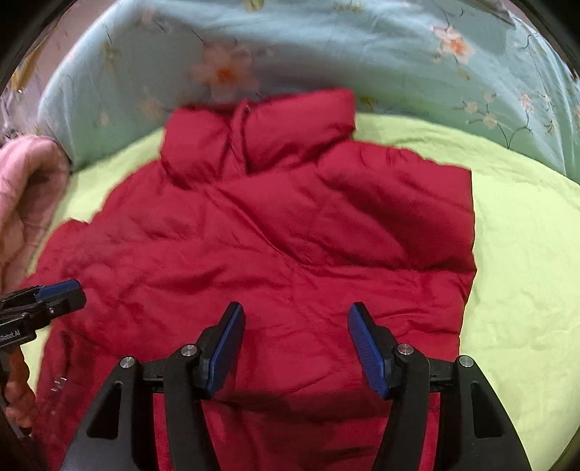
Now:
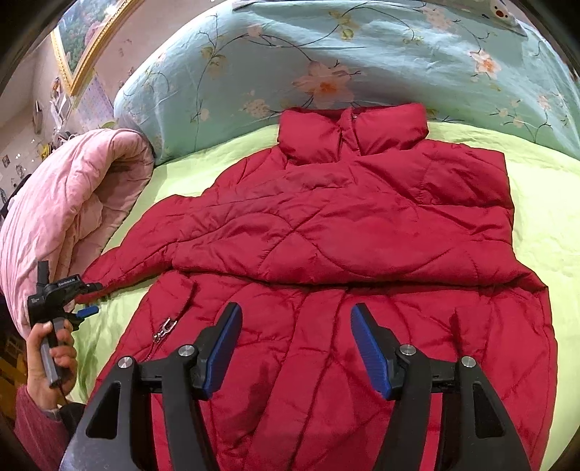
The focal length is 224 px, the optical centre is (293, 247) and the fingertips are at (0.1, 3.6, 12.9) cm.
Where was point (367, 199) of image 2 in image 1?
[204, 266]
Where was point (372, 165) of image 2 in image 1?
[237, 198]
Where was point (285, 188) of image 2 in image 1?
[128, 234]
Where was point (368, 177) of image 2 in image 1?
[224, 221]
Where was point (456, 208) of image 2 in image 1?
[370, 272]
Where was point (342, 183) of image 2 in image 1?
[184, 233]
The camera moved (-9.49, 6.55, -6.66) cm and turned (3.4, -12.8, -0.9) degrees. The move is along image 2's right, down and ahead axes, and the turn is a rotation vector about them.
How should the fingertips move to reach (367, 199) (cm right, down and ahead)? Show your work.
Match in image 1: (204, 266)
Lens distortion: small
With the camera's turn undone = (204, 266) rotated by (-3.4, 12.8, 0.9) degrees = (257, 277)
Disparity in x = 257 - 367 = -110 px
Pixels from centre = 257 - 293 = -36 px
Depth = (focal length · move right - pixels from centre · move ahead) / disparity = (224 · (-9.49) - (-36) · (-6.66)) / (-110) = (-2125.76 - 239.76) / (-110) = -2365.52 / (-110) = 21.5 cm
Right of the camera ≈ 7.5 cm
Down from the camera ≈ -4.9 cm
From the fingertips = (right, down, depth) - fingertips = (7.5, -4.9, 21.5) - (0.1, 3.6, 12.9) = (7.4, -8.5, 8.6) cm
Between the fingers? no
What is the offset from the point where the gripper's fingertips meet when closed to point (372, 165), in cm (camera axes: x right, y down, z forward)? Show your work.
Match in image 1: (237, 198)
Lens distortion: too large to triangulate
Estimated depth ≈ 23.1 cm
Right of the camera ≈ 9.0 cm
Down from the camera ≈ -9.4 cm
From the fingertips = (right, down, depth) - fingertips = (9.0, -9.4, 23.1) - (0.1, 3.6, 12.9) = (8.9, -13.0, 10.2) cm
Between the fingers? no
